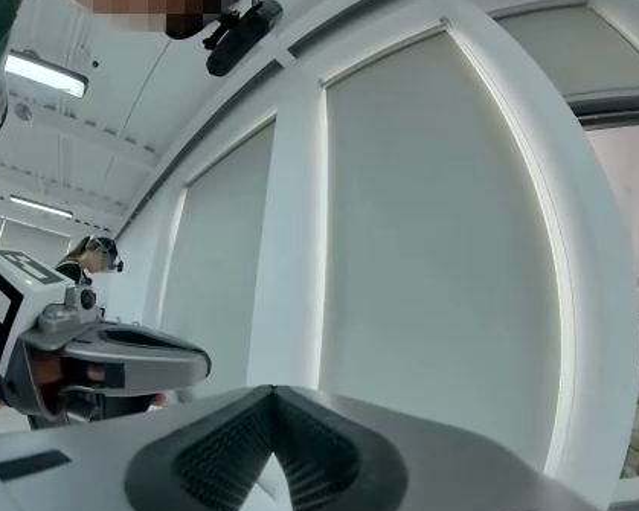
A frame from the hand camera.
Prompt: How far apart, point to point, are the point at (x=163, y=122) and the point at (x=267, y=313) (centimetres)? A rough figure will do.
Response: about 206 cm

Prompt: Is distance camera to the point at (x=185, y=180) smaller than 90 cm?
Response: no

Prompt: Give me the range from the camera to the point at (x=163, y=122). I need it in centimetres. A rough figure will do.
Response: about 167 cm

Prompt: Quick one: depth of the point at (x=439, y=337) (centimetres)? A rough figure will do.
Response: about 63 cm

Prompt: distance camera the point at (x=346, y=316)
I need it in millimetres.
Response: about 820 mm

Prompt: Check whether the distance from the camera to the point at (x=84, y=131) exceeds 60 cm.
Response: yes

